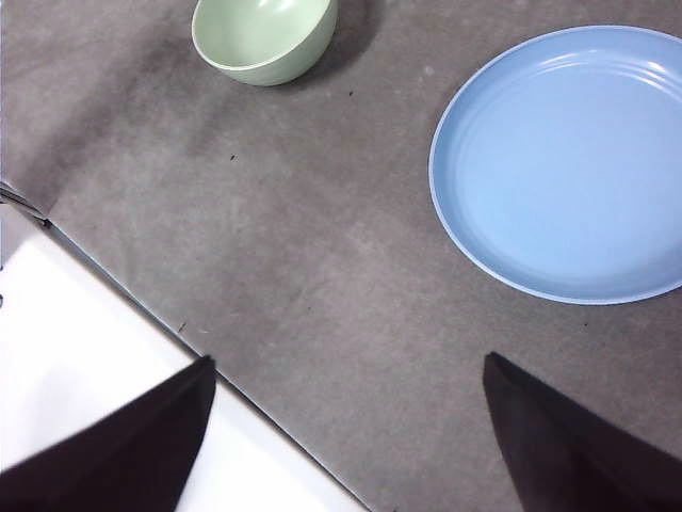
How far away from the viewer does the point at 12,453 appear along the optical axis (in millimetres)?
420

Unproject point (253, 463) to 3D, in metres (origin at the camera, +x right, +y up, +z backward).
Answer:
(-0.070, -0.151, -0.348)

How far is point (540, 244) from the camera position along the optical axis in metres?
0.33

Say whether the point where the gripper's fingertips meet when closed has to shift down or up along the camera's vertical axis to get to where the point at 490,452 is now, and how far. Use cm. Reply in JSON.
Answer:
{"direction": "down", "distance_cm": 9.5}

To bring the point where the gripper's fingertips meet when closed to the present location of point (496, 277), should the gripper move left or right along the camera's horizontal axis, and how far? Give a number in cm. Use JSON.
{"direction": "right", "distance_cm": 9.6}

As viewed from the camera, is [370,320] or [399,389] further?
[370,320]

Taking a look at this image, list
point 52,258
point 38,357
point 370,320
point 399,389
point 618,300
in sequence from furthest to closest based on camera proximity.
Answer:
1. point 52,258
2. point 38,357
3. point 370,320
4. point 399,389
5. point 618,300

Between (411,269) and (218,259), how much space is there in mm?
170

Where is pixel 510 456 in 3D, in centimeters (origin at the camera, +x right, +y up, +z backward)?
(3.5, -4.4, -10.6)

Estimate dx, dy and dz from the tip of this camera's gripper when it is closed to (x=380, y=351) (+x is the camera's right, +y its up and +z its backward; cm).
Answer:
(2.2, -4.0, -22.2)

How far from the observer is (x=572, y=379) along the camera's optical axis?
301 mm

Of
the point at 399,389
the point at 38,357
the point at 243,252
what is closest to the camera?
the point at 399,389

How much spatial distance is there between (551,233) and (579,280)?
3.7 cm

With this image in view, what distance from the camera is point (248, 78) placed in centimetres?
41.3

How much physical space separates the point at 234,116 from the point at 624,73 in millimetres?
329

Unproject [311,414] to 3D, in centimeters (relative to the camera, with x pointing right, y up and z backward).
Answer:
(-2.7, -11.5, -34.7)

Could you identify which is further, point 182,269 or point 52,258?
point 52,258

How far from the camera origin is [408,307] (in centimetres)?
34.9

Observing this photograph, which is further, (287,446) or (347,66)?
(347,66)

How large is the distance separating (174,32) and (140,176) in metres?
0.18

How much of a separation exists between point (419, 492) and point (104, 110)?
48.9 cm

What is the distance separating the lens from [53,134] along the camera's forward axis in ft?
1.77

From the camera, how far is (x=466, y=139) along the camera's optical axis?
14.47 inches

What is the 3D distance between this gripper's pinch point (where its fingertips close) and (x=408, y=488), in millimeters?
227

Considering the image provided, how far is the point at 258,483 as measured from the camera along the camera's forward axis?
0.34 metres

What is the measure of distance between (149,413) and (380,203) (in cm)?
30.7

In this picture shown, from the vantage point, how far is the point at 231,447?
357 millimetres
